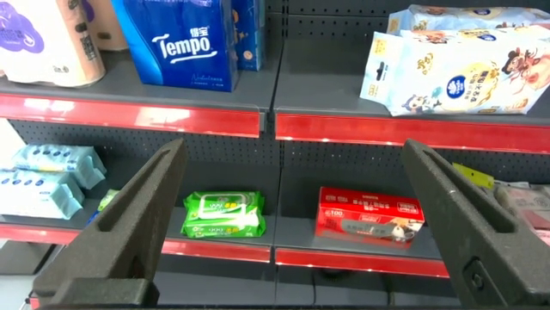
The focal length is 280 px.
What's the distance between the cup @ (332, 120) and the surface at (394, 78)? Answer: I can't tell, because I don't see any cup.
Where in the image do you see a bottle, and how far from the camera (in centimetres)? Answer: I don't see any bottle in this image.
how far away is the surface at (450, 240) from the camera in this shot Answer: Roughly 9.3 cm from the viewpoint.
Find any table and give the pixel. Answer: The camera can't see the table from here.
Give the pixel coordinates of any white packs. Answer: (455, 60)
